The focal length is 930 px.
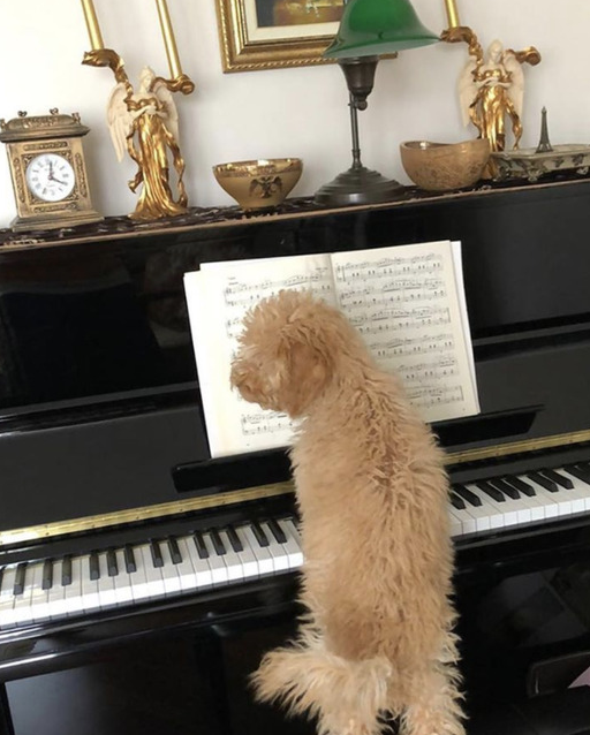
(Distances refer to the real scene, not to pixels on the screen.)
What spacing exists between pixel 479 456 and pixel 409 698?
1.88ft

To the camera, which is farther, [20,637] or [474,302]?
[474,302]

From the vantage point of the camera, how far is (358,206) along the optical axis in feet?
5.65

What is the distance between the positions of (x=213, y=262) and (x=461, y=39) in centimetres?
85

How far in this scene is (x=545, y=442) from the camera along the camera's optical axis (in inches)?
68.1

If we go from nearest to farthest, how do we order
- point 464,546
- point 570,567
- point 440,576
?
point 440,576 < point 464,546 < point 570,567

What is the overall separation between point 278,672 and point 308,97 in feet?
4.33

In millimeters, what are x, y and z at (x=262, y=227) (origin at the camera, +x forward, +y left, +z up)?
(1644, 57, 244)

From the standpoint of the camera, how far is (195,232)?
1619 mm

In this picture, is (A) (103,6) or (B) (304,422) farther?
(A) (103,6)

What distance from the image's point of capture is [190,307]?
1588 mm

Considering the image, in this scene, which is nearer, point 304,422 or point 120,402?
point 304,422

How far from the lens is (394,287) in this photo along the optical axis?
1.63 meters

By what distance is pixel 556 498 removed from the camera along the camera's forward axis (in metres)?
1.58

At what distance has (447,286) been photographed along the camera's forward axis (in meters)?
1.67

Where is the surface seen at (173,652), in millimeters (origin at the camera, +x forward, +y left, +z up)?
(1870, 248, -582)

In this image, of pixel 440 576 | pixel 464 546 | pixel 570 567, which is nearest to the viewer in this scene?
pixel 440 576

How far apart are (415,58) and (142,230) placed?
841 mm

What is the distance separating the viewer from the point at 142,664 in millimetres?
1876

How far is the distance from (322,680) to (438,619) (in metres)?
0.18

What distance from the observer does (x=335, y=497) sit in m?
1.25

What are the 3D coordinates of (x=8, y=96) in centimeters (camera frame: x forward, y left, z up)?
(192, 57, 54)

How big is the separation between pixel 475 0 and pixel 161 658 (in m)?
1.59
